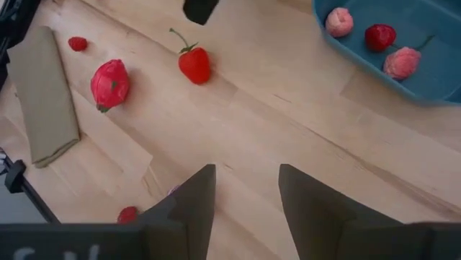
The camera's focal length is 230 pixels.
jaw tips to the tub @ <425, 76> forward along the tool axis: 12 cm
the tub @ <425, 76> side-to-side offset from the jaws: Right: 17 cm
